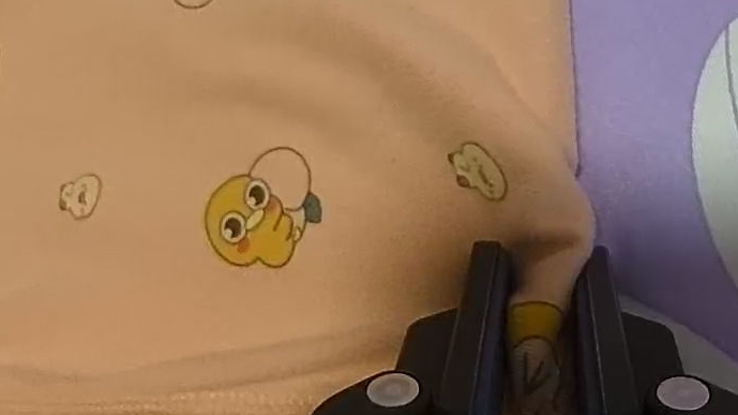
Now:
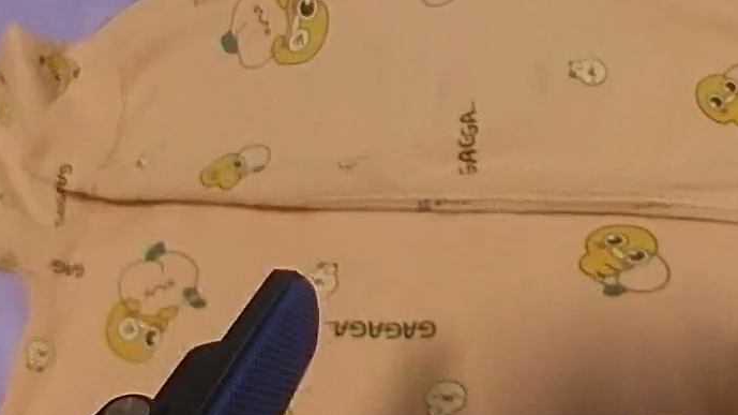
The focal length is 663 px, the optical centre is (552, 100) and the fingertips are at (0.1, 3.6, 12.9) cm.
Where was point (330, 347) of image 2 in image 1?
out of view
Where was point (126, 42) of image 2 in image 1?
out of view
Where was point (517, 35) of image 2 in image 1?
[19, 153]
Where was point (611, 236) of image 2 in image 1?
out of view
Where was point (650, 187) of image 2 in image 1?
[146, 389]
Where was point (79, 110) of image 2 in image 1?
out of view
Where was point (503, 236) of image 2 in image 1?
out of view
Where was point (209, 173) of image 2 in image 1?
out of view
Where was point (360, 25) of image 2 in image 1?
out of view
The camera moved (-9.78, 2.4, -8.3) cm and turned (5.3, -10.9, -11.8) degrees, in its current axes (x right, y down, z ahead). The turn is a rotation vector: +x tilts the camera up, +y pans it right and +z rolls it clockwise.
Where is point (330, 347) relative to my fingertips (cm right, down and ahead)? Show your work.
Same point in image 1: out of view, so can't triangulate
Depth ~ 17.8 cm
Right of the camera ~ -6.5 cm
Down from the camera ~ 7.3 cm
From the fingertips = (right, down, depth) - fingertips = (-6.5, 7.3, 17.8) - (0.1, 3.6, 12.9) = (-6.6, 3.7, 4.9) cm
Would the fingertips close on that exact spot? no
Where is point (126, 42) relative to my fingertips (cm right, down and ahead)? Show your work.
Same point in image 1: out of view, so can't triangulate
Depth ~ 27.5 cm
Right of the camera ~ -20.8 cm
Down from the camera ~ -2.8 cm
From the fingertips = (right, down, depth) - fingertips = (-20.8, -2.8, 27.5) - (0.1, 3.6, 12.9) = (-20.9, -6.4, 14.6) cm
Would the fingertips close on that exact spot? no
